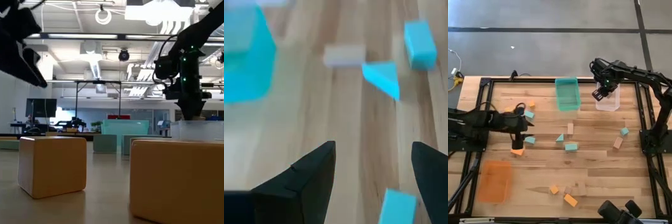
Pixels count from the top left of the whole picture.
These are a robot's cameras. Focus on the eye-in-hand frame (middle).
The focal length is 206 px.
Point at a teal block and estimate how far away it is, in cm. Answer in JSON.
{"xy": [397, 208], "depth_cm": 20.4}
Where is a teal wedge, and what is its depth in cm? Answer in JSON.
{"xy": [384, 77], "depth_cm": 24.5}
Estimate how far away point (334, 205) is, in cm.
21.6
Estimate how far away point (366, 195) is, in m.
0.216
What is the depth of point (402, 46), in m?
0.300
